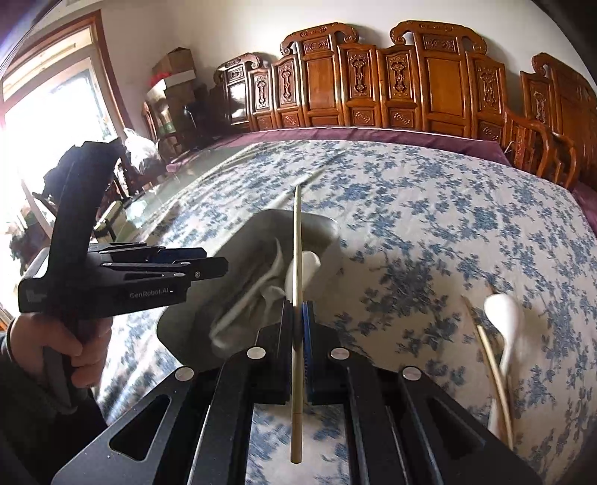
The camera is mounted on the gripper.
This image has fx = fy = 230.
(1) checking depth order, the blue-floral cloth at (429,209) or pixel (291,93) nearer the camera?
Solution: The blue-floral cloth at (429,209).
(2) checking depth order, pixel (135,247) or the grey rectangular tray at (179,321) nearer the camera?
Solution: Pixel (135,247).
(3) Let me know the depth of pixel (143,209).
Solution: 60.7 cm.
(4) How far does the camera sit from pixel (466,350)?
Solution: 15.9 cm.
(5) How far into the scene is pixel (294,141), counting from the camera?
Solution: 68.2 cm.
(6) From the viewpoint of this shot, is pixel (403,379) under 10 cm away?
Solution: Yes.
